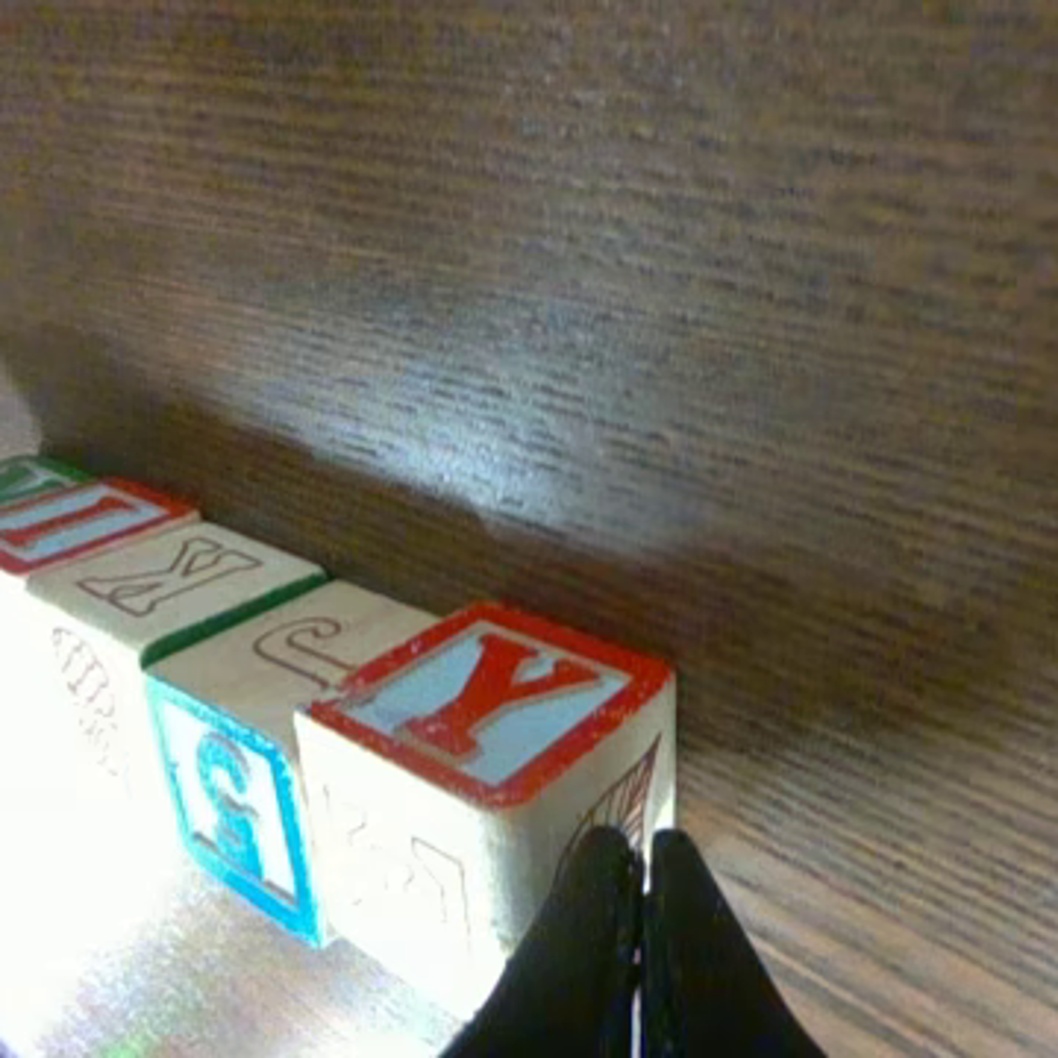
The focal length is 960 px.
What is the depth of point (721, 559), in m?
0.10
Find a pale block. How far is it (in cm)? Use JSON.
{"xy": [142, 601], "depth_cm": 12.9}
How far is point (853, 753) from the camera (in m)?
0.10
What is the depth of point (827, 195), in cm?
7.9
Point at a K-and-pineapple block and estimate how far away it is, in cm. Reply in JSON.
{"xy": [233, 689], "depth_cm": 11.4}
